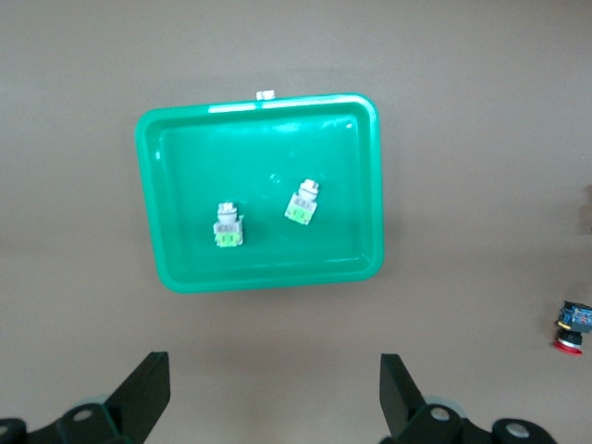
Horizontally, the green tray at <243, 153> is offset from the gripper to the left.
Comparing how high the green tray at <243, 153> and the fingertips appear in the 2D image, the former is higher.
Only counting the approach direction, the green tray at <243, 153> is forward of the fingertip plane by 37 cm.
